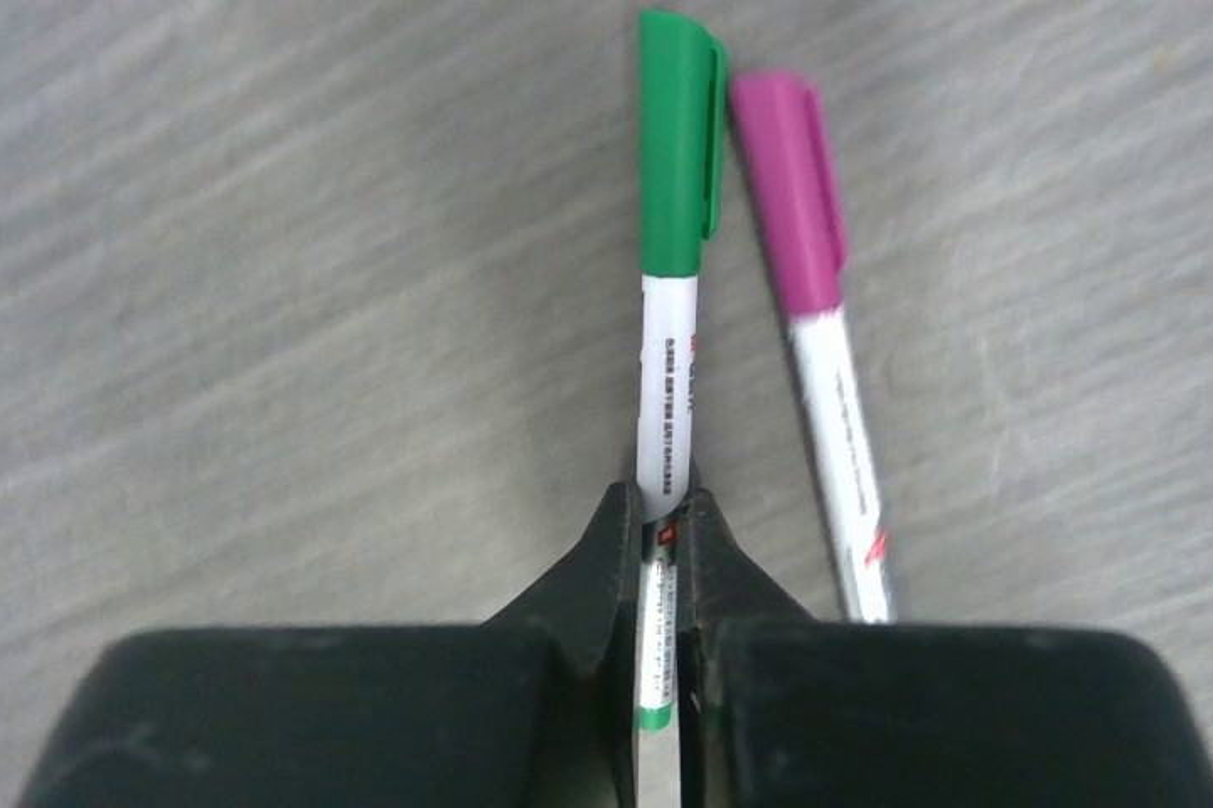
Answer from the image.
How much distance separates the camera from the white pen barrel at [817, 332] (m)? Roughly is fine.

0.13

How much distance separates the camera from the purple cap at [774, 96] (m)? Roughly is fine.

0.12

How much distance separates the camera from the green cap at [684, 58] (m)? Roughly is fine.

0.11

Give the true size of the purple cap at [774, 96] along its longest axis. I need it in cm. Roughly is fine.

4

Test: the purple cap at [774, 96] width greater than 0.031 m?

no

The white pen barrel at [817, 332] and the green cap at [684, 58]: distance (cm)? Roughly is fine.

5

